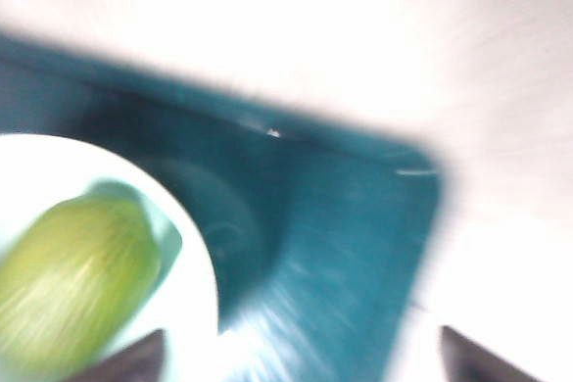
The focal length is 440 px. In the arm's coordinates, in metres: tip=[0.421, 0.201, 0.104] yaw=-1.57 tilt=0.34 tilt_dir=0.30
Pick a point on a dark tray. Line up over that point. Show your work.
Dark tray: pixel (310, 211)
Spot straight below the gripper: (321, 291)
Error right in the picture ~ -0.005 m
Error up in the picture ~ 0.036 m
Picture right, in the arm's axes = (cos(yaw), sin(yaw)) = (cos(-1.57), sin(-1.57)) = (0.001, -1.000)
Picture up, in the arm's axes = (-sin(yaw), cos(yaw)) = (1.000, 0.001)
Move = error right * picture right + error up * picture up = -0.005 * (0.001, -1.000) + 0.036 * (1.000, 0.001) = (0.036, 0.005) m
Target = tip + move = (0.421, 0.201) + (0.036, 0.005) = (0.457, 0.206) m
Distance to move = sqrt(0.036**2 + 0.005**2) = 0.036 m
Lined up already (within 0.02 m)? 0.036 >= 0.02, so no
